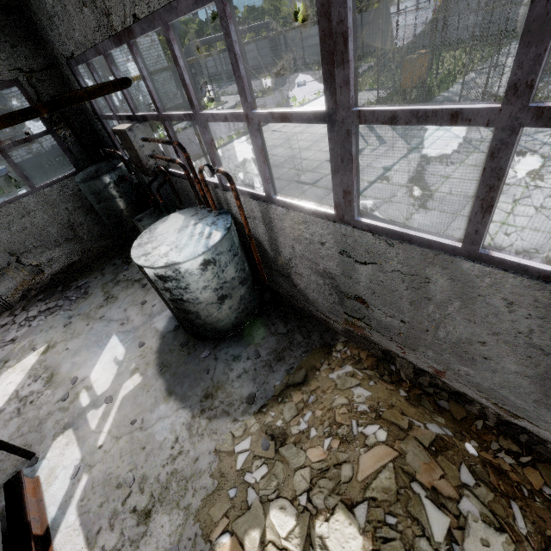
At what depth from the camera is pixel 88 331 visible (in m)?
7.07

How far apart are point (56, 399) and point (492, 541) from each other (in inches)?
287

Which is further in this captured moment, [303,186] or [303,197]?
[303,186]

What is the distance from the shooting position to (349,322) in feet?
15.9

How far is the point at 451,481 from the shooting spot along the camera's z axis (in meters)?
2.94

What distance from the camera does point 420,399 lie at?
4.20 m

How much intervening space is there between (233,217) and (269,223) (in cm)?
114

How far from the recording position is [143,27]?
13.1 ft

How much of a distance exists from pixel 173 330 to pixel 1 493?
12.1 ft

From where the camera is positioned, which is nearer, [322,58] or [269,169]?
[322,58]

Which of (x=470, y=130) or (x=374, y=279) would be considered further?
(x=470, y=130)

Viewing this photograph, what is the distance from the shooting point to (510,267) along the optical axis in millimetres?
2430

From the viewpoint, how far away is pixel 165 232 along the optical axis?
5422 mm

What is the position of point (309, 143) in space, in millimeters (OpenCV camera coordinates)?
(1741, -6764, 14102)

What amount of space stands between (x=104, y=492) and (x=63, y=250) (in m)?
7.75

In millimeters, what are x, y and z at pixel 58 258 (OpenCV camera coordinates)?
(-7141, -554, 9086)

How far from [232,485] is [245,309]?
9.82 feet

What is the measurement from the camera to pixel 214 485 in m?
3.99

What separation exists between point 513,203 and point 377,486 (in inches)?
310

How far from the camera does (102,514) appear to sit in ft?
13.2

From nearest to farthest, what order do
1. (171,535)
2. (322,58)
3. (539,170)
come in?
(322,58), (171,535), (539,170)

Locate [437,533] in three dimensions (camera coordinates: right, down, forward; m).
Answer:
(1.56, 2.48, 2.65)

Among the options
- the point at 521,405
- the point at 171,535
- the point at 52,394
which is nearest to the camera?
the point at 521,405
